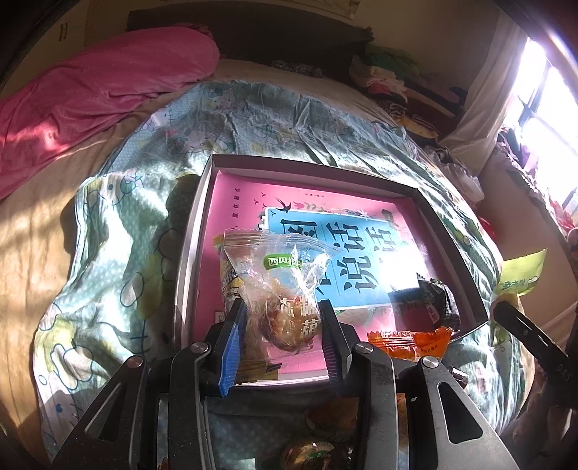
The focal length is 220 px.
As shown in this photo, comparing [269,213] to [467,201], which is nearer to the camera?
[269,213]

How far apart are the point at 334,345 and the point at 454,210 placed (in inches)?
18.99

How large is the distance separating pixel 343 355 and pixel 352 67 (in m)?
2.031

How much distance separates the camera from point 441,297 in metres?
0.172

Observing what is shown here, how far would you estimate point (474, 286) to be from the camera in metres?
0.193

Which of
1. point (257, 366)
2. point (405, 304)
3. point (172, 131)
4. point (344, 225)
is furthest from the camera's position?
point (172, 131)

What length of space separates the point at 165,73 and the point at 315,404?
2.519ft

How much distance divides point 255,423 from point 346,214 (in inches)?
9.01

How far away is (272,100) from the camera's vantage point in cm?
44.3

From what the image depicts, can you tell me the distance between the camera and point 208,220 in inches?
7.91

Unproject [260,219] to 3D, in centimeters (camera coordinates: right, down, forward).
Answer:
(-2.4, -2.8, 22.0)

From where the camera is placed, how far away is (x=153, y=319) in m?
0.132

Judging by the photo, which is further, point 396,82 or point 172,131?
point 396,82

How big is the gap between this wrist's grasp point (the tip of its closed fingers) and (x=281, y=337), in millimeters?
37

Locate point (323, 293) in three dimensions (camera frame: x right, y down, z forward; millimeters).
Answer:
(33, 38, 183)

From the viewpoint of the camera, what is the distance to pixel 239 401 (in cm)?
11.2

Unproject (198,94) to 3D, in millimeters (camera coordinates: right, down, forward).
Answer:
(-203, -362, 409)

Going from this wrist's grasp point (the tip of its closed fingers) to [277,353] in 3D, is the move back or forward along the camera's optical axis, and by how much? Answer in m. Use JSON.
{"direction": "back", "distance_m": 0.035}

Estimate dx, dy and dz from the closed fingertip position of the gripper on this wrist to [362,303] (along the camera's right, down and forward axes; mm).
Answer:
(69, 14, 53)

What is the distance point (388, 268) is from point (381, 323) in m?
0.065

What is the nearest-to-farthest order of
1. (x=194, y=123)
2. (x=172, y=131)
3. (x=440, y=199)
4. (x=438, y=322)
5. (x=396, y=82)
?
(x=438, y=322), (x=172, y=131), (x=194, y=123), (x=440, y=199), (x=396, y=82)

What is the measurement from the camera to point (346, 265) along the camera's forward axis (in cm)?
20.7

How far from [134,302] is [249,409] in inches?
4.35

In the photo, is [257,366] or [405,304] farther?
[405,304]

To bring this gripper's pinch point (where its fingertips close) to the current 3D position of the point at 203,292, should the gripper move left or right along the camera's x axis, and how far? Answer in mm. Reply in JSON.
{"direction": "left", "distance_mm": 61}

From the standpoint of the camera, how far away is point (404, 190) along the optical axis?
29.6cm

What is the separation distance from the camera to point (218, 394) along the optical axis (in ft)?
0.202
